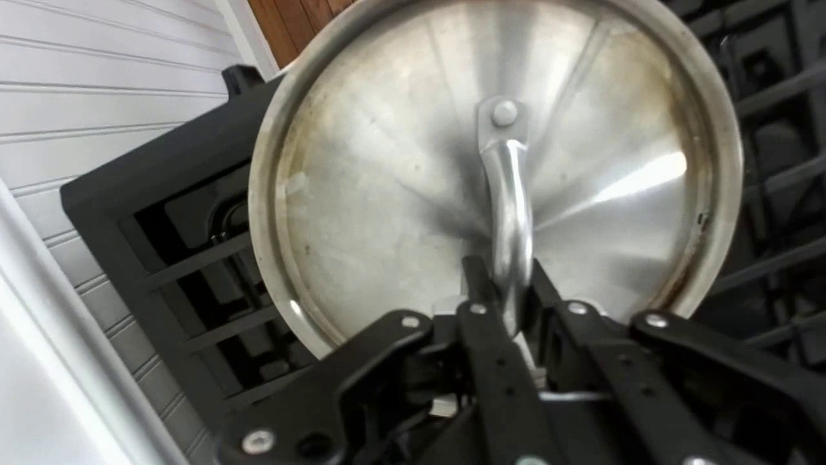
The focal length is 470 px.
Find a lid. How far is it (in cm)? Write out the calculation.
Location: (371, 215)
Edges: (250, 187), (737, 134)
Apparent span = √((737 - 250)² + (187 - 134)²) = 490 px
True span ≈ 18.9 cm
Distance from the camera = focal length × true span / apparent span = 470 × 18.9 / 490 = 18.1 cm
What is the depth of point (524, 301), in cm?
15.0
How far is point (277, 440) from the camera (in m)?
0.083
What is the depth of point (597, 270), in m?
0.187
